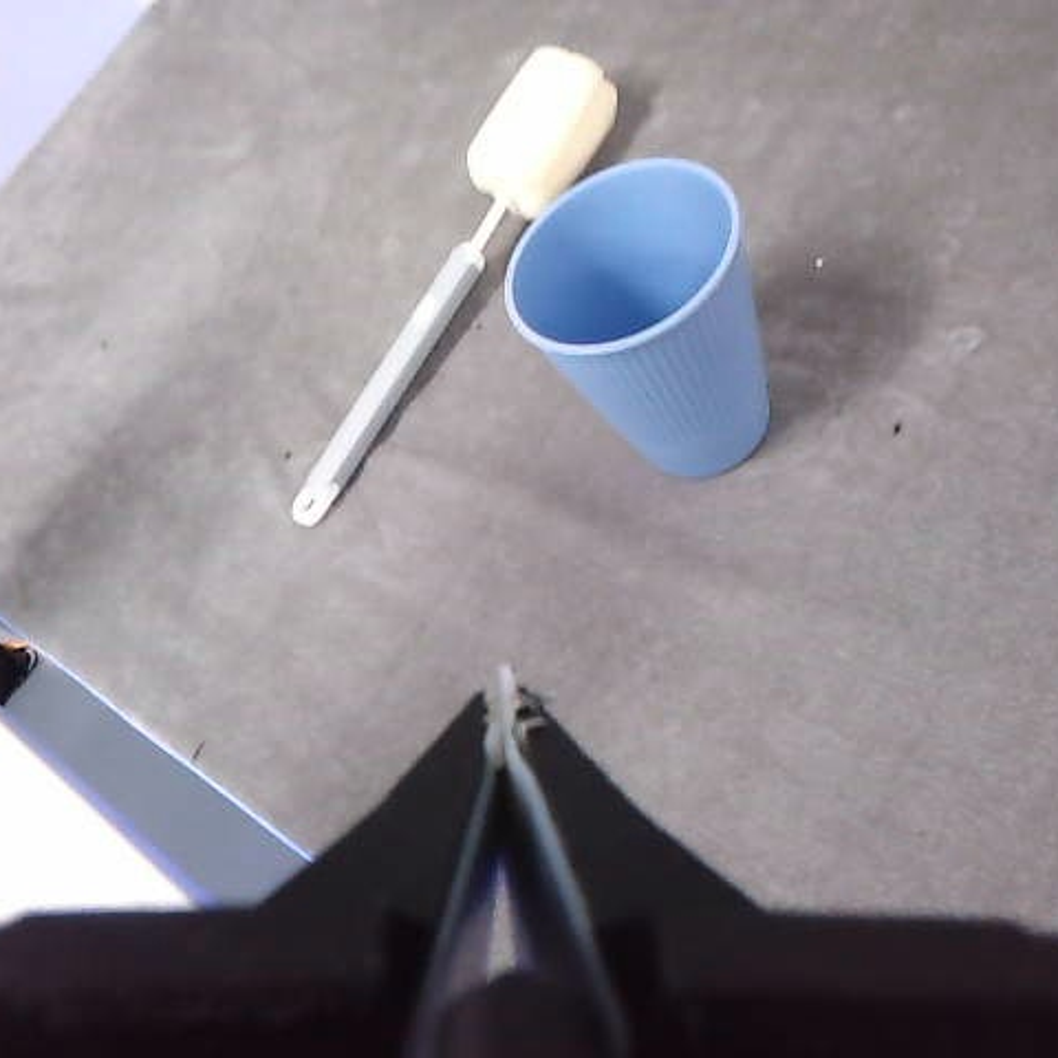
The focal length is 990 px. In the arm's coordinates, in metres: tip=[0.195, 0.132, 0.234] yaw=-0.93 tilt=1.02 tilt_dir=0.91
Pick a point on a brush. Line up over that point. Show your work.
Brush: pixel (446, 289)
Going straight down, the gripper lands at: (784, 996)
Offset right in the picture ≈ -0.116 m
Offset up in the picture ≈ 0.330 m
Picture right, in the arm's axes = (cos(yaw), sin(yaw)) = (cos(-0.93), sin(-0.93)) = (0.598, -0.802)
Picture up, in the arm's axes = (-sin(yaw), cos(yaw)) = (0.802, 0.598)
Move = offset right × picture right + offset up × picture up = -0.116 × (0.598, -0.802) + 0.330 × (0.802, 0.598) = (0.195, 0.290) m
Goal = tip + move = (0.195, 0.132) + (0.195, 0.290) = (0.390, 0.422) m
Length of the move = √(0.195² + 0.290²) = 0.349 m
Lined up before the move (within 0.02 m)? 0.349 ≥ 0.02, so no
